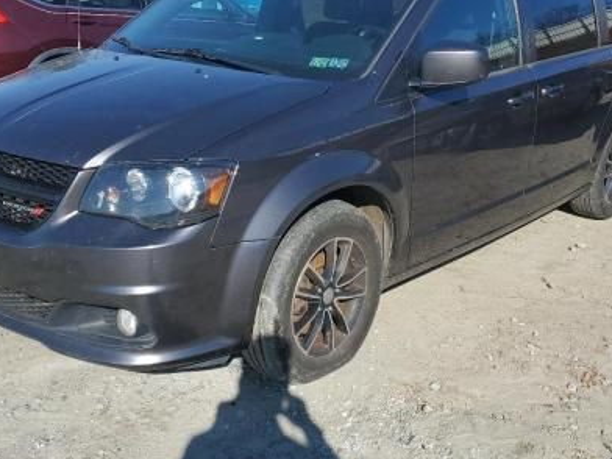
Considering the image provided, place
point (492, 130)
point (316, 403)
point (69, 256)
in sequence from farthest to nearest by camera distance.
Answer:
point (492, 130) → point (316, 403) → point (69, 256)

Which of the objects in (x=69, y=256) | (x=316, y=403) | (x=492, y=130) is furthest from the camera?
(x=492, y=130)

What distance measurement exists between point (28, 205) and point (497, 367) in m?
2.28

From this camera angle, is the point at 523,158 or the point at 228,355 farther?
the point at 523,158

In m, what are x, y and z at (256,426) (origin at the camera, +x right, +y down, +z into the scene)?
(-0.20, 0.81, 3.24)

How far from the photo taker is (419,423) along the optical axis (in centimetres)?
333

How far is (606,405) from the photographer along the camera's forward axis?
357cm

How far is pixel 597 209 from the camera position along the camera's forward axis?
19.4ft

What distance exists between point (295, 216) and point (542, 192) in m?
2.29

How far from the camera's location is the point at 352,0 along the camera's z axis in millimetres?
3856

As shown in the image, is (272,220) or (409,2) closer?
(272,220)

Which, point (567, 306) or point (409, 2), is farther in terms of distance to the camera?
point (567, 306)

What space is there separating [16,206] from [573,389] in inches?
102

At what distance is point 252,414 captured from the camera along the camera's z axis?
10.9ft

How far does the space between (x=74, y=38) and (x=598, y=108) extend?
15.9 ft

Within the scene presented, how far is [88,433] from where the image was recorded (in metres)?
3.14

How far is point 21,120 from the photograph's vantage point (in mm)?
3225

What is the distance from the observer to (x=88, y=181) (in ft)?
9.52

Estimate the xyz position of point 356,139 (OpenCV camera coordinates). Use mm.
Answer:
(218, -388, 3379)

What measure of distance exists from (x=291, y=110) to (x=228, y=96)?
0.28m

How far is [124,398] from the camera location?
3.38 meters

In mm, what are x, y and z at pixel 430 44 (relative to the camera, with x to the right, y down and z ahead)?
(590, -881, 3717)

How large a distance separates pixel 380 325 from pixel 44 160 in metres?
1.99
